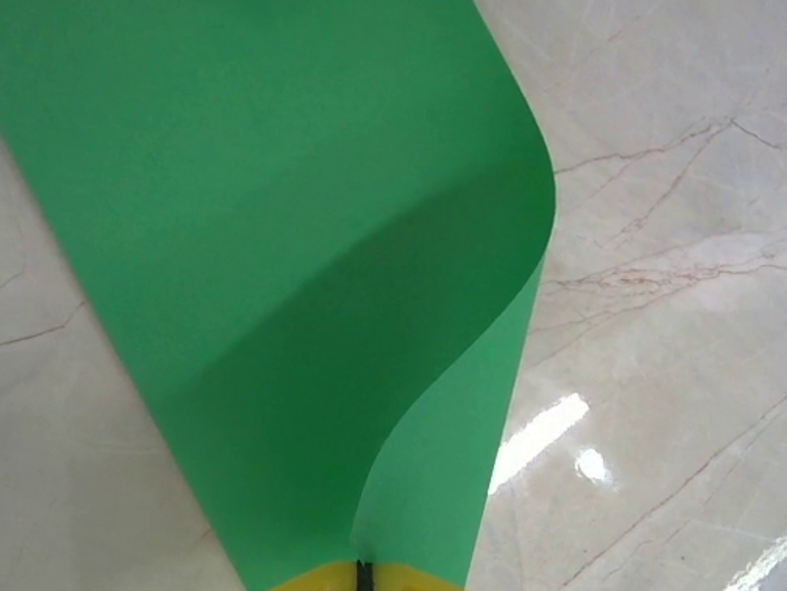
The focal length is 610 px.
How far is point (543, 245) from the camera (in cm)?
13.9
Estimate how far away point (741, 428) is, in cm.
15.7
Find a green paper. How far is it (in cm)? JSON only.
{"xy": [293, 189], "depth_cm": 12.4}
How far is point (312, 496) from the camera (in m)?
0.128
